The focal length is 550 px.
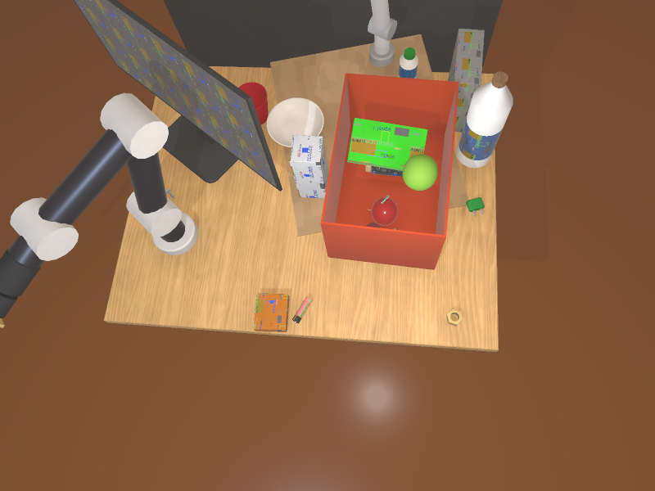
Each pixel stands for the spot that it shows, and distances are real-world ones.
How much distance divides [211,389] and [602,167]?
5.700ft

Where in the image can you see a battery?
[302,309]

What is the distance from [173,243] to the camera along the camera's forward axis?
135.6 cm

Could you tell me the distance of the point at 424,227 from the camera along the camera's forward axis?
4.446 feet

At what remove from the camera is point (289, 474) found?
1868mm

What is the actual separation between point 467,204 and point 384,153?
270mm

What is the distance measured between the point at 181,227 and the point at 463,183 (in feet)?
2.341

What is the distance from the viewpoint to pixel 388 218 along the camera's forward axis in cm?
130.8

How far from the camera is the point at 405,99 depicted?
132.1 cm

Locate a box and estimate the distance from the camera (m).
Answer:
(309, 165), 1.244 m

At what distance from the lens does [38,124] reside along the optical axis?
2.441 metres

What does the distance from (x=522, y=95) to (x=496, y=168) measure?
0.374 meters

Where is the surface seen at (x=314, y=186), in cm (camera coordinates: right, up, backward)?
(-3.1, 14.6, -134.2)

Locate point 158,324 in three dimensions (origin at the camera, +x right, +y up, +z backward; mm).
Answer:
(-410, -192, -1325)

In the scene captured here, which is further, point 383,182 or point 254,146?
point 383,182

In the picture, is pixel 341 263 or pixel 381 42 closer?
pixel 341 263

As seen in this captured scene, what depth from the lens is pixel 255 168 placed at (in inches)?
51.70

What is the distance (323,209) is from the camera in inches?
45.44

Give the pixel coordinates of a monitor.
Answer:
(185,95)

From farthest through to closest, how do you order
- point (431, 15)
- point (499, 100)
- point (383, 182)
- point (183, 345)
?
point (183, 345)
point (431, 15)
point (383, 182)
point (499, 100)
